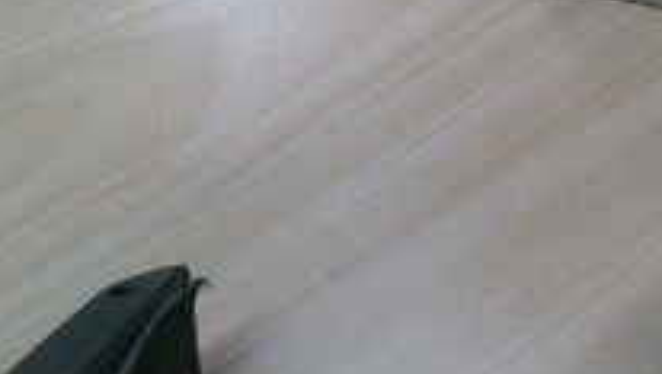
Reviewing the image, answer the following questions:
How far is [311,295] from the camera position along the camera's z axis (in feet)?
0.367

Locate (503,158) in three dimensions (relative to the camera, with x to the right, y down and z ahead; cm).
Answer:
(3.1, -0.5, 12.5)

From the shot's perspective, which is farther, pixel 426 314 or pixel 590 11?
pixel 590 11

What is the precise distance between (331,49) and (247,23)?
0.019 m

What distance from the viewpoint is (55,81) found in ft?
0.471

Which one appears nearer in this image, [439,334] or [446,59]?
[439,334]

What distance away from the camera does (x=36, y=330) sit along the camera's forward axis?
0.369ft

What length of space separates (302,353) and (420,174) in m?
0.039

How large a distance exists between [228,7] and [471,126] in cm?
5.9

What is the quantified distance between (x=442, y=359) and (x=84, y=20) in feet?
0.339

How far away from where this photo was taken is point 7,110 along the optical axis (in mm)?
140

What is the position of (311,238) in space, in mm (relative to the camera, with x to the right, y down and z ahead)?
(-3, 9, 118)

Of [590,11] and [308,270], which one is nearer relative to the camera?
[308,270]

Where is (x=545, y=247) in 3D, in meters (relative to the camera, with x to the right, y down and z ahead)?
(0.036, 0.010, 0.114)

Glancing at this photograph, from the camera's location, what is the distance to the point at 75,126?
13.7 cm

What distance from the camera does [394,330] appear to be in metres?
0.107

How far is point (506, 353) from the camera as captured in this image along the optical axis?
0.103 metres

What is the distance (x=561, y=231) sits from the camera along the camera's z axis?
11.5 centimetres

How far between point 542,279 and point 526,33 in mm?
56

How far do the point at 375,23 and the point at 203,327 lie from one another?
73 mm

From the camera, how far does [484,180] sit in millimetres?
122
